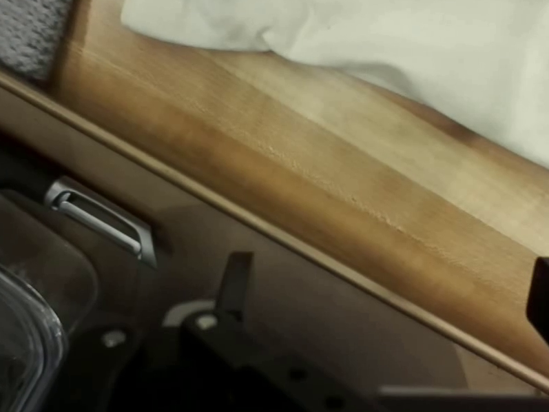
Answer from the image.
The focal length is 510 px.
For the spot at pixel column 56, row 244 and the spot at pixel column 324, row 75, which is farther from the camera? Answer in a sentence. I'd go with the spot at pixel column 56, row 244.
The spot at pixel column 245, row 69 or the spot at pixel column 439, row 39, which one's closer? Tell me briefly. The spot at pixel column 439, row 39, it seems.
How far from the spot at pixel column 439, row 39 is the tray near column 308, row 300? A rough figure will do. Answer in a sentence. It's about 15 centimetres.
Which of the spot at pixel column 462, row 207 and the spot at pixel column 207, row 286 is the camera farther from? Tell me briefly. The spot at pixel column 207, row 286, by depth.
